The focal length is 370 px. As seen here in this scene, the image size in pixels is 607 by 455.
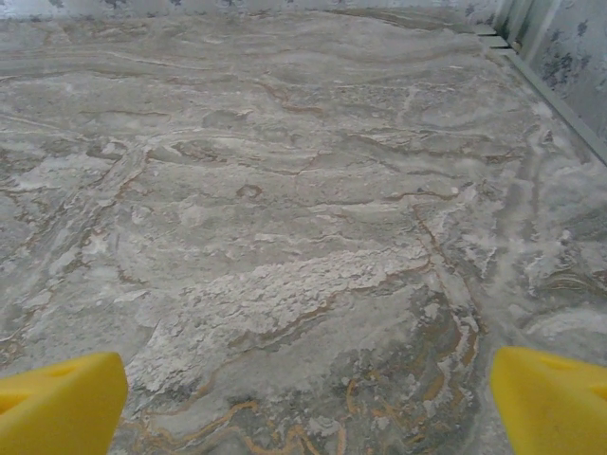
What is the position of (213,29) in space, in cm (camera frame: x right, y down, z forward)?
(-8.9, -19.4, 36.0)

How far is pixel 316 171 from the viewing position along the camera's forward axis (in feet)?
0.768

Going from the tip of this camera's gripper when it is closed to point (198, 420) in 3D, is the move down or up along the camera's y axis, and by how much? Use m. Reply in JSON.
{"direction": "down", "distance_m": 0.039}

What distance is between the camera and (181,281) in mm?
182

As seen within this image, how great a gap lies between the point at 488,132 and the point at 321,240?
15.8cm

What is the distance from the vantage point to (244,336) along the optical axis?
0.165m

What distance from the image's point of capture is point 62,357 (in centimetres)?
15.9

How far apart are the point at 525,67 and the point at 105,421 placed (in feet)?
1.427

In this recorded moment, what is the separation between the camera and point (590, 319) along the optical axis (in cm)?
17.3

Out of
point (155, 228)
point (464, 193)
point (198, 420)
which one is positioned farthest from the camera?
point (464, 193)

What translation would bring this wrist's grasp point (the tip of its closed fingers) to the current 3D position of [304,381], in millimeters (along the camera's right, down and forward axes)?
(-1, 28, 60)

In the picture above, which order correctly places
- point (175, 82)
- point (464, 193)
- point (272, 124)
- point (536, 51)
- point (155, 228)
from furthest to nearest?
point (536, 51)
point (175, 82)
point (272, 124)
point (464, 193)
point (155, 228)

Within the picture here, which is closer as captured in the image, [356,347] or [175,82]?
[356,347]

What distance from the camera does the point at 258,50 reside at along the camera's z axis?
0.335 m

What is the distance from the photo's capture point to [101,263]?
7.39 inches

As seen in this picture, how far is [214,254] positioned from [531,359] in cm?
14.9

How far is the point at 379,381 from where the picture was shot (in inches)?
6.04

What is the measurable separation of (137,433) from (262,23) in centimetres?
36.9

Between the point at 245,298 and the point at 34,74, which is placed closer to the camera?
the point at 245,298

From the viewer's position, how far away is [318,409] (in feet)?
0.480

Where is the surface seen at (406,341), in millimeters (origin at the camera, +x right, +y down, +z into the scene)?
(45, 51, 165)

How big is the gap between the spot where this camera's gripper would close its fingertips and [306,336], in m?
0.073

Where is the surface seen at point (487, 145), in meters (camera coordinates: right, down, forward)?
(0.127, -0.057, 0.254)

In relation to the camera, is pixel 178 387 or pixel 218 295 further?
pixel 218 295

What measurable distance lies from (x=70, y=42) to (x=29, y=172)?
184 mm

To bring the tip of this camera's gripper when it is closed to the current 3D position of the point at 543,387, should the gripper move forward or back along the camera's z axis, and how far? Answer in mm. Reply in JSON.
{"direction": "back", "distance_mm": 18}

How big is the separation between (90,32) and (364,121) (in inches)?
11.26
